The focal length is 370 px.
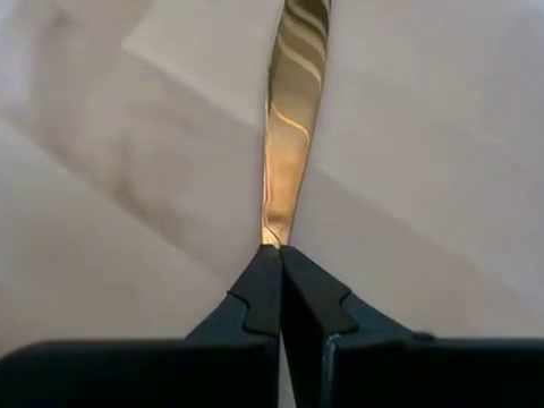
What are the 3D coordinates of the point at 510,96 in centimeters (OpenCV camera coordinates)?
(8.4, -3.8, 13.6)

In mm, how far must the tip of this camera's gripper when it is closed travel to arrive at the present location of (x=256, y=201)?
28

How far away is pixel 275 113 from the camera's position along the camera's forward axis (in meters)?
0.134

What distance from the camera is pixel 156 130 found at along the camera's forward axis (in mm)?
134

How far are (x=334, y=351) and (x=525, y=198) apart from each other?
101 millimetres

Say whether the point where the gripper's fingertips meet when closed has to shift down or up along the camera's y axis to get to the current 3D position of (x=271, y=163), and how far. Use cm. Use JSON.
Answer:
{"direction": "up", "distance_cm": 3.3}

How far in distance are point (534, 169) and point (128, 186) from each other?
0.456ft

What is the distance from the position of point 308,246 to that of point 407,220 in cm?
3.4

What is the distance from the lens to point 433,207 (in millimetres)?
127

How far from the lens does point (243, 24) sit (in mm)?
145

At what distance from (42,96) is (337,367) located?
0.142 metres

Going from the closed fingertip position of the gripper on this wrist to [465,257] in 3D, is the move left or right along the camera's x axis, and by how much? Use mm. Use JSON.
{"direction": "right", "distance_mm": 58}

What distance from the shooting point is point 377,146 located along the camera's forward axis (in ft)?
0.433

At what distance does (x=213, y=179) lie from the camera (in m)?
0.129

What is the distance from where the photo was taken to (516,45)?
14.1cm

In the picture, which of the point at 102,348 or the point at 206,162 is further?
the point at 206,162

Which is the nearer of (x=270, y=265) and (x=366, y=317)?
(x=366, y=317)

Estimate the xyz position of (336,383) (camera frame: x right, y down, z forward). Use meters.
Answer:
(0.010, 0.030, 0.062)

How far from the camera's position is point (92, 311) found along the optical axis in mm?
119

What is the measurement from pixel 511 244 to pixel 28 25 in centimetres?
19.8

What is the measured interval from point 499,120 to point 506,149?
0.011 meters

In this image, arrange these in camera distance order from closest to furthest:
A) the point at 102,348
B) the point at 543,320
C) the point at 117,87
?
the point at 102,348 → the point at 543,320 → the point at 117,87

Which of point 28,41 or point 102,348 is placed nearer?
point 102,348

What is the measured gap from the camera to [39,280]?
0.121 meters

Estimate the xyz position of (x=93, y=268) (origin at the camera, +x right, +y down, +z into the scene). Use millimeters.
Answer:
(-61, 22, 122)

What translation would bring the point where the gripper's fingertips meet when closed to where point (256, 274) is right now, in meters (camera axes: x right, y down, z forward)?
(-0.007, -0.003, -0.026)

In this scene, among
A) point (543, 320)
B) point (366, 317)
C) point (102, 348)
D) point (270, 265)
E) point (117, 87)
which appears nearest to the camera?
point (102, 348)
